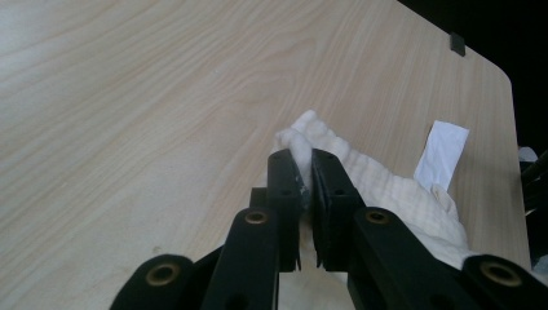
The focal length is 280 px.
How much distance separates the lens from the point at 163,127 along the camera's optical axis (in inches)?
6.75

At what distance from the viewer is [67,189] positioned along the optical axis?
13.8 centimetres

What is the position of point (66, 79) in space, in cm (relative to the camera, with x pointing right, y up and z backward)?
(-12.4, 4.5, -16.6)

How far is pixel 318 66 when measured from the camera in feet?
0.822

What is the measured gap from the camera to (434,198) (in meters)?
0.196

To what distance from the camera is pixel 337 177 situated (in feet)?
0.292

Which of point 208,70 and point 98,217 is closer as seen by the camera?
point 98,217

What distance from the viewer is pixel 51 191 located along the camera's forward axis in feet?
0.442

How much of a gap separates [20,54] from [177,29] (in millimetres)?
99

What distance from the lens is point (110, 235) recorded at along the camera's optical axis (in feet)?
0.439

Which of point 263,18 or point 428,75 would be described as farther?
point 428,75

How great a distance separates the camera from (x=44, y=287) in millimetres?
117

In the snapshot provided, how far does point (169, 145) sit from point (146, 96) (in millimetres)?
39

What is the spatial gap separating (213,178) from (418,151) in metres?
0.174

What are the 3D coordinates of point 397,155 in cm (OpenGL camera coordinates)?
(10.0, 0.0, -22.6)

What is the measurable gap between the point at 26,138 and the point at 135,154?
52mm

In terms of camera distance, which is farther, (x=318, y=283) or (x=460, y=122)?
(x=460, y=122)
